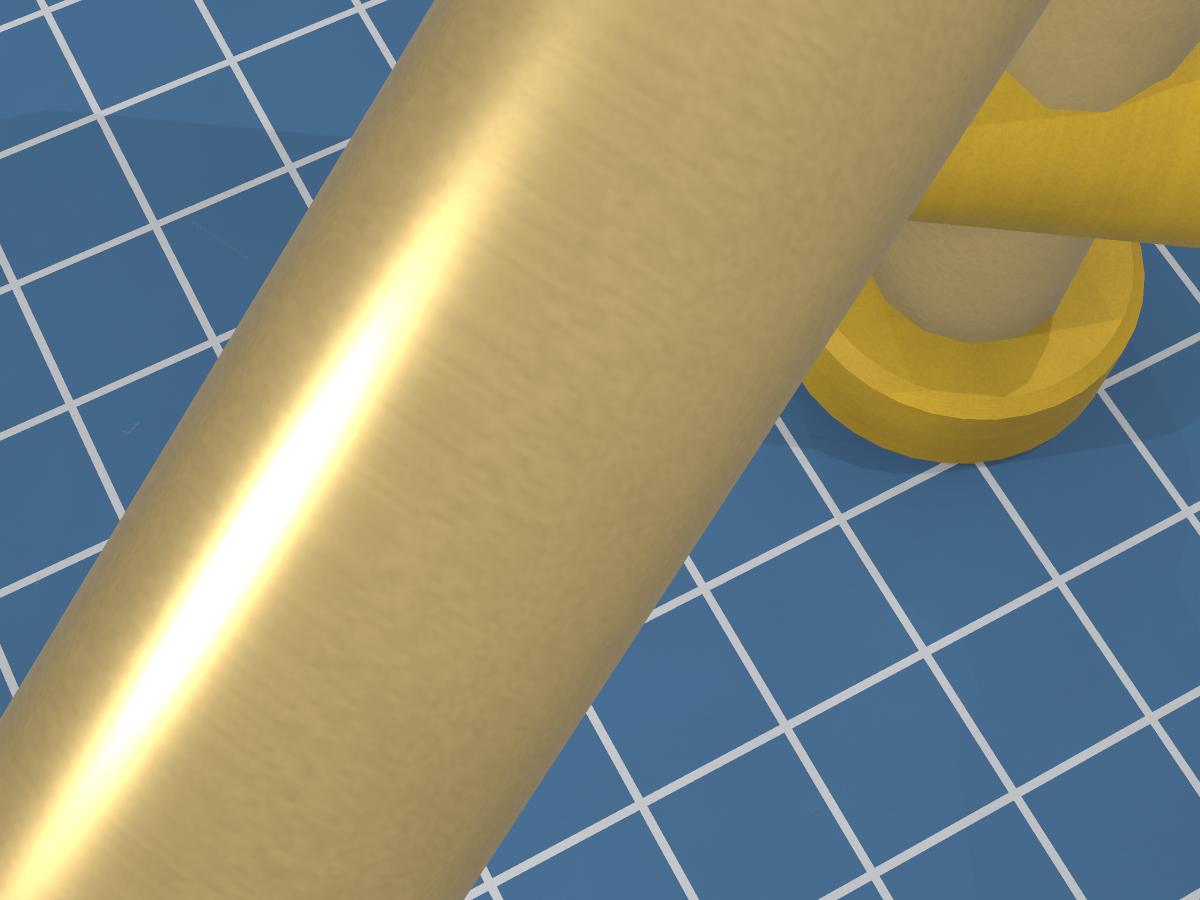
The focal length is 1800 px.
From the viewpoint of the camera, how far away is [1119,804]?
436mm

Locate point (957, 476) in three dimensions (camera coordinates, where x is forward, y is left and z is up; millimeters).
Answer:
(471, -93, -7)

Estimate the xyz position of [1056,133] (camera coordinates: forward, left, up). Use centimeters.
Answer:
(36.0, -9.1, 6.3)

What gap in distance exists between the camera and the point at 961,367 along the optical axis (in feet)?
1.458

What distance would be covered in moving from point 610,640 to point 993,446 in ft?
0.961

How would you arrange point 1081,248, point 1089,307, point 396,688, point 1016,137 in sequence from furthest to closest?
point 1089,307
point 1081,248
point 1016,137
point 396,688

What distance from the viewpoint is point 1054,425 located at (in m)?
0.461

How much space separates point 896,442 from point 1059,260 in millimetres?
71

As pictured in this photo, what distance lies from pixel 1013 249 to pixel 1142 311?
103 millimetres

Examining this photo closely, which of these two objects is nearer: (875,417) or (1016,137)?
(1016,137)

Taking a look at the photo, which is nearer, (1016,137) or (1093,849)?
(1016,137)

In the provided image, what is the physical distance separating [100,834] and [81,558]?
292 mm

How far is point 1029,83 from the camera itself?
1.162 feet

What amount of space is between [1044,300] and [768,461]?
0.271ft

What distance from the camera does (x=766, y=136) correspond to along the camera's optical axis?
0.540 ft

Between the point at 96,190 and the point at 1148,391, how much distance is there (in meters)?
0.293

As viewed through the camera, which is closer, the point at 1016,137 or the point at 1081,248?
the point at 1016,137

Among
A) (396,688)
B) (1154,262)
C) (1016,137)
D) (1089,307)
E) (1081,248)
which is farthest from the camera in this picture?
(1154,262)

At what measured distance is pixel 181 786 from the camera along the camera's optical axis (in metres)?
0.173

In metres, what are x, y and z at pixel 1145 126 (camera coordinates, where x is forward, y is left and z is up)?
(0.358, -0.109, 0.064)

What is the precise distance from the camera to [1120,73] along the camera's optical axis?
0.346 meters

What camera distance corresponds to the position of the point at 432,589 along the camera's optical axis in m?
0.170

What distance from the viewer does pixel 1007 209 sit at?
1.236 feet
